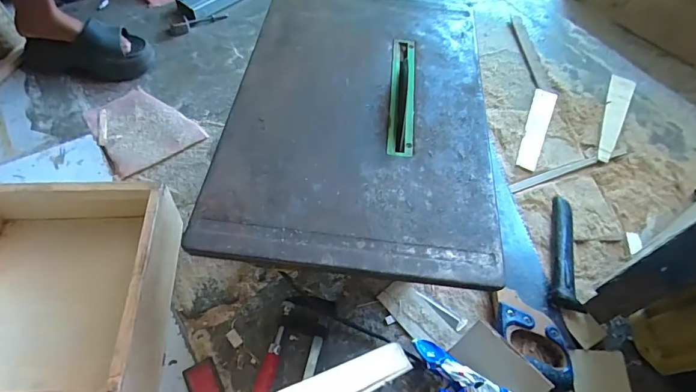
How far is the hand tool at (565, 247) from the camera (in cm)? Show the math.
Opposite edges: (555, 196), (570, 309)
Real size across the line of sight: about 19.5 cm
Apparent size = sqrt((570 - 555)^2 + (309 - 196)^2) = 114 px
Focal length: about 400 px
Depth = focal length * real size / apparent size = 400 * 19.5 / 114 = 68.4 cm
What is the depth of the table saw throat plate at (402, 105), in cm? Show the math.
Opposite edges: (404, 40), (399, 156)
Real size across the line of sight: about 16.1 cm
Apparent size = sqrt((404 - 399)^2 + (156 - 40)^2) = 116 px
Depth = focal length * real size / apparent size = 400 * 16.1 / 116 = 55.5 cm
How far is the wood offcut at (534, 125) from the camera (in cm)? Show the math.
Opposite edges: (547, 91), (524, 169)
Real size across the line of sight: about 17.0 cm
Apparent size = sqrt((547 - 524)^2 + (169 - 91)^2) = 81 px
Depth = focal length * real size / apparent size = 400 * 17.0 / 81 = 84.0 cm
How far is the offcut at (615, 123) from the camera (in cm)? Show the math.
Opposite edges: (624, 78), (598, 160)
Real size across the line of sight: about 19.4 cm
Apparent size = sqrt((624 - 598)^2 + (160 - 78)^2) = 86 px
Depth = focal length * real size / apparent size = 400 * 19.4 / 86 = 90.2 cm
